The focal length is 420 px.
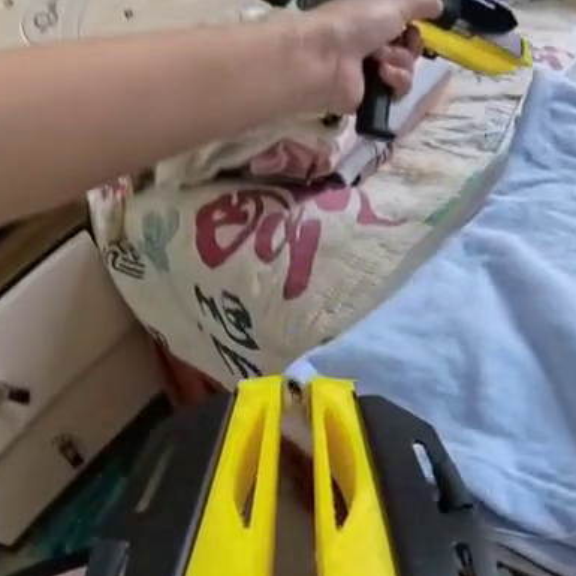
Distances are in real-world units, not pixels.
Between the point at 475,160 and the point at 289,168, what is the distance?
20.0cm

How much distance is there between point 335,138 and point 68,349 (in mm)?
510

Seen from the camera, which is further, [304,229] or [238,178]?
[238,178]

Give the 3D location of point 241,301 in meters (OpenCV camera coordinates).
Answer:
(-0.044, 0.012, 0.402)

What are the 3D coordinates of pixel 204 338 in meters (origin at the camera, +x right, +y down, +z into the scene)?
(-0.097, 0.056, 0.479)

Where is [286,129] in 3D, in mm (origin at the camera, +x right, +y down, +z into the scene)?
(-2, -158, 415)

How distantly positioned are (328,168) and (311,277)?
151mm

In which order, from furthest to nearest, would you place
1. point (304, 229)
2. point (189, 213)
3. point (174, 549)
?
1. point (189, 213)
2. point (304, 229)
3. point (174, 549)

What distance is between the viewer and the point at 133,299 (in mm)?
582

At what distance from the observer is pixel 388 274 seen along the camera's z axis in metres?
0.336

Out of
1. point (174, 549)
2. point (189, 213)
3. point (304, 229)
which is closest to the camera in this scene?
point (174, 549)

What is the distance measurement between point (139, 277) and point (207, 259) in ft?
0.549

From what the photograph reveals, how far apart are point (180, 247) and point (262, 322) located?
164 mm

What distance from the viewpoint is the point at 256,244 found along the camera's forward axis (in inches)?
16.76

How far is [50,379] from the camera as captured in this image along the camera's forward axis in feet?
2.016

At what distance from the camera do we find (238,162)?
48.0 centimetres

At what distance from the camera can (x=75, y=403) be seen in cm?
66.2

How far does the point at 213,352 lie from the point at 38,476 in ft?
1.609

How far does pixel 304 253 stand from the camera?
1.286ft

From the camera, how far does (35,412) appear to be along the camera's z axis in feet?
1.993

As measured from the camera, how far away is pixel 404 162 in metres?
0.464
